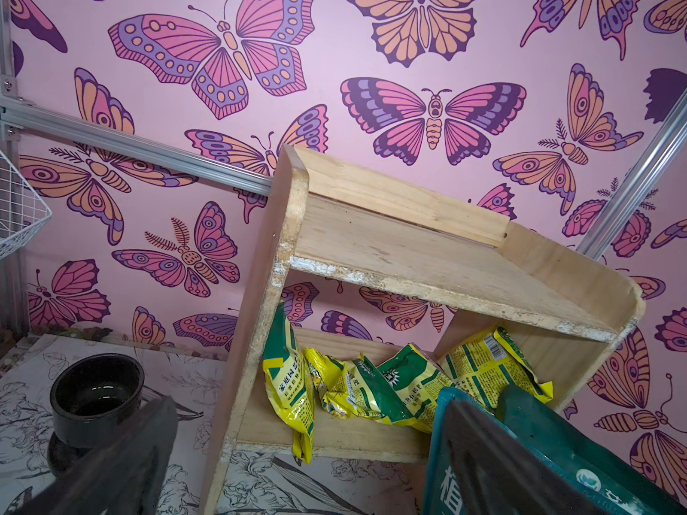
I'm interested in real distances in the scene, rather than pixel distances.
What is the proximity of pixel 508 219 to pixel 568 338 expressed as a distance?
0.630 ft

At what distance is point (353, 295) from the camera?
0.690 metres

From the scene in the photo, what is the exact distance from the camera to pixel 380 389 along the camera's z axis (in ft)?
1.297

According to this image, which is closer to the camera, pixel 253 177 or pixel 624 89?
pixel 253 177

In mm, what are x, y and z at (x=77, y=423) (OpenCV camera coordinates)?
(-284, 167, 279)

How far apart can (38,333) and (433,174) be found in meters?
0.880

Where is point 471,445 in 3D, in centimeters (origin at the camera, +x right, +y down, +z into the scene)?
(3.5, 4.9, 8.6)

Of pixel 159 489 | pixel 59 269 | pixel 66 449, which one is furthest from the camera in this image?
pixel 59 269

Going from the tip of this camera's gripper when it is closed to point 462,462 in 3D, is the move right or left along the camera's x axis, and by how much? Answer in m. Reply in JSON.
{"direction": "right", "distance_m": 0.047}

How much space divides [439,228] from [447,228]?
0.014 meters

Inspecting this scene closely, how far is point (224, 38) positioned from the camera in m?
0.455

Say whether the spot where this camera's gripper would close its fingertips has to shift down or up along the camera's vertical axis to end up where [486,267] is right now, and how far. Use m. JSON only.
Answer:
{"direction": "up", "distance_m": 0.038}

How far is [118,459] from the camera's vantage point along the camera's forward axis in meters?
0.065

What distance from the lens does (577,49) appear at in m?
0.602

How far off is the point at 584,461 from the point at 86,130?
78.3 cm

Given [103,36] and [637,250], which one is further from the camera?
[637,250]

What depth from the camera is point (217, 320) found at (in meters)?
0.633

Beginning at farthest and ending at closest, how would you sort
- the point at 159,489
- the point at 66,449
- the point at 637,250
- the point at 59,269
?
the point at 637,250, the point at 59,269, the point at 66,449, the point at 159,489

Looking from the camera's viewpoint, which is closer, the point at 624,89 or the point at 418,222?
the point at 418,222

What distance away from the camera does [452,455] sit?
0.336ft

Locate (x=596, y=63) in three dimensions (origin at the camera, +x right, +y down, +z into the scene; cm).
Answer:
(49.2, -35.7, 62.1)

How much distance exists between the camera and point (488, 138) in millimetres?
636

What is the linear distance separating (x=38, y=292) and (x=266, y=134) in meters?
0.556

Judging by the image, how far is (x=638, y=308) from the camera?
0.345 m

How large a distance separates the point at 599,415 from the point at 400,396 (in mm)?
567

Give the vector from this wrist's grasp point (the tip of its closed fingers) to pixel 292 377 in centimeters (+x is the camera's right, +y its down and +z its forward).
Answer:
(-4.2, 6.4, 19.5)

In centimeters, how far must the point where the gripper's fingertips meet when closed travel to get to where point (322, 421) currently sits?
29.6
